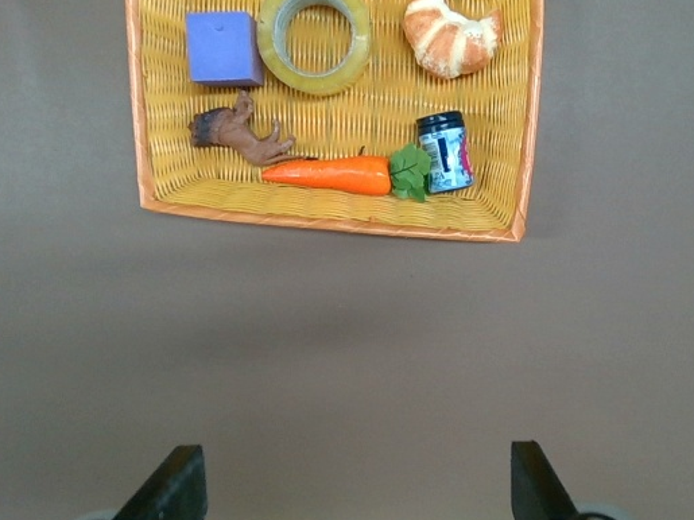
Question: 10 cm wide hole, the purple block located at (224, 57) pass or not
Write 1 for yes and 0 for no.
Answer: 1

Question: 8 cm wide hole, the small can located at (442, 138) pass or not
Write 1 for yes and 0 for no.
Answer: 1

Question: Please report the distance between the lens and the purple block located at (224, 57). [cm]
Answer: 50.5

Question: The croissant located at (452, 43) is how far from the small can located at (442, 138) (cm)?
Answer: 9.0

